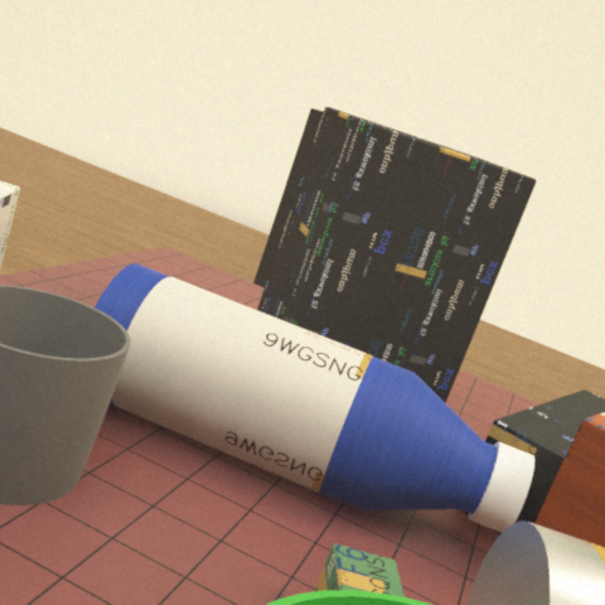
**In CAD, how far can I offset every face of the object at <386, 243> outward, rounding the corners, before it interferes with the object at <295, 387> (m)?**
0.02

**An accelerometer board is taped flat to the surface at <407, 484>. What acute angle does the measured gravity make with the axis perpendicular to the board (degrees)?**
81

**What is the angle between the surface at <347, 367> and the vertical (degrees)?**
65

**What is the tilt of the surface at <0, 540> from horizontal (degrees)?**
0

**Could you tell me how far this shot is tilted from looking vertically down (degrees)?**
76

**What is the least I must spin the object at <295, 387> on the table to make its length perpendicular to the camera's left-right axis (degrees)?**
82

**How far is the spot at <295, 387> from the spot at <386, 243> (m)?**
0.10

